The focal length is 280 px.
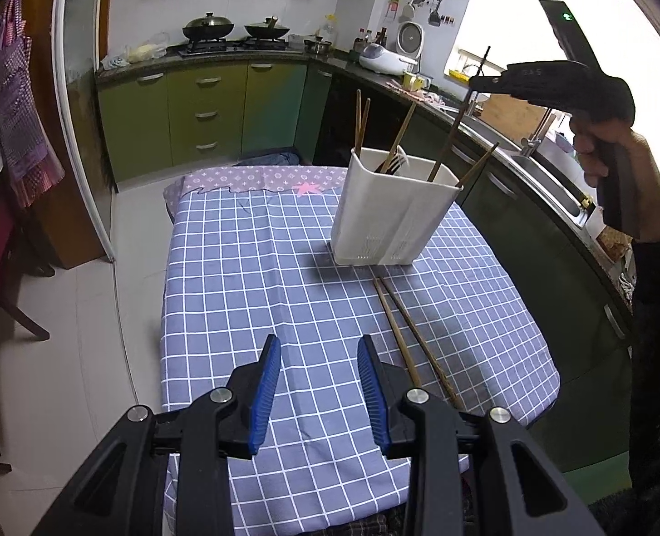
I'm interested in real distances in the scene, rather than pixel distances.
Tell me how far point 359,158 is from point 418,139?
89.5 cm

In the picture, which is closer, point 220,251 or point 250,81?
point 220,251

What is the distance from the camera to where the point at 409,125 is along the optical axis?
1049 mm

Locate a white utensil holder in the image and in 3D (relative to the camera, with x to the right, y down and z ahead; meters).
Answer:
(389, 214), at (0.072, -0.065, 0.331)

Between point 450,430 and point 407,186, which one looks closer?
point 450,430

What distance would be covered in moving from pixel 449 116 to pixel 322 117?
844mm

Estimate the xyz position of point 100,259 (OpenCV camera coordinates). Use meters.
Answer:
(-1.151, -0.050, 1.056)

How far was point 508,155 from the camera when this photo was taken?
84.9 centimetres

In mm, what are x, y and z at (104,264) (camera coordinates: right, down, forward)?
(-1111, -24, 1047)

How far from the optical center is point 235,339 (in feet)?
0.970

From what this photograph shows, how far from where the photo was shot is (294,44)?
62.41 inches

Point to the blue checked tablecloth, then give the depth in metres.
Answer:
(275, 287), 0.353 metres

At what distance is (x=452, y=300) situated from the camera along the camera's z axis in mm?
408

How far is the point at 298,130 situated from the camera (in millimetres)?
1787

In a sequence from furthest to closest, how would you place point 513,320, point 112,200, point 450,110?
point 112,200 > point 450,110 > point 513,320

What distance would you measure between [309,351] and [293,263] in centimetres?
13.0

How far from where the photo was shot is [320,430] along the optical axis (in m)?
0.250

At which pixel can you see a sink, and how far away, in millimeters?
[539,173], 909 millimeters

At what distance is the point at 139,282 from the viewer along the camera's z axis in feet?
3.452

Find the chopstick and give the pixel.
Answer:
(452, 132)

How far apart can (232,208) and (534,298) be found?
3.199 feet
